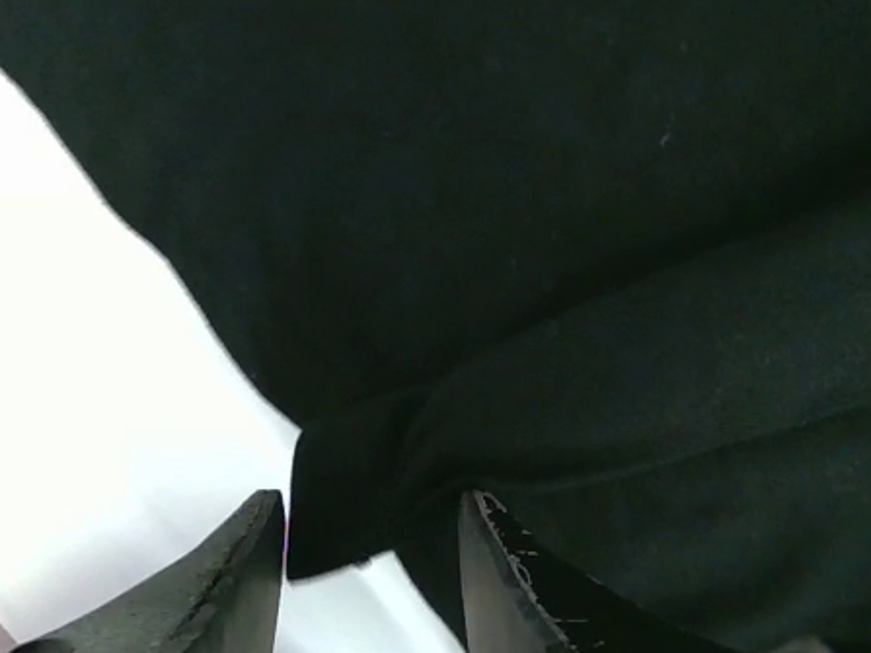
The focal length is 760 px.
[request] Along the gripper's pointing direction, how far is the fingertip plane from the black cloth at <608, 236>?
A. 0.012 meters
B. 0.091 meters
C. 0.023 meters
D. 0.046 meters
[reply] C.
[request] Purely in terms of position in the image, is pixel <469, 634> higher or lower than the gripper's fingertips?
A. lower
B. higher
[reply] A.
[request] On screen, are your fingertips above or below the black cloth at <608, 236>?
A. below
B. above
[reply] A.
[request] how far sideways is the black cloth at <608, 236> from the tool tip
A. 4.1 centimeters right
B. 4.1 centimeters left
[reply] A.
